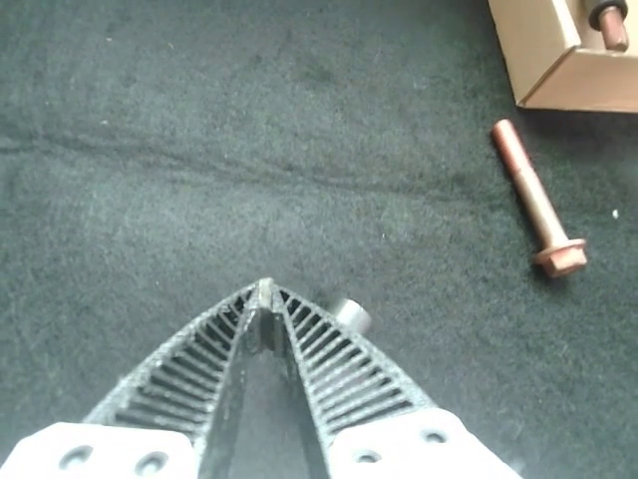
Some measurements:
more remote of pixel (440, 166) and pixel (420, 416) = Pixel (440, 166)
more remote of pixel (108, 119) and pixel (297, 301) = Pixel (108, 119)
distance camera to pixel (224, 32) = 8.0 in
pixel (617, 329) depth value = 7.3 in
depth to pixel (311, 100) = 7.8 in
pixel (224, 32) distance from pixel (108, 119) = 2.6 in
straight-line distance pixel (297, 301) to pixel (440, 166) = 4.3 in
